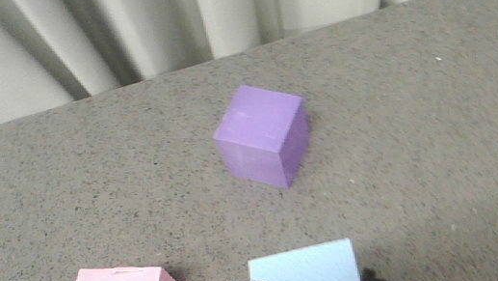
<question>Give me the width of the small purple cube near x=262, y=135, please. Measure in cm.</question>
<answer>8.4 cm or so.</answer>
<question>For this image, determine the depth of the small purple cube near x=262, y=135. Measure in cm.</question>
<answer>Roughly 38.5 cm.</answer>
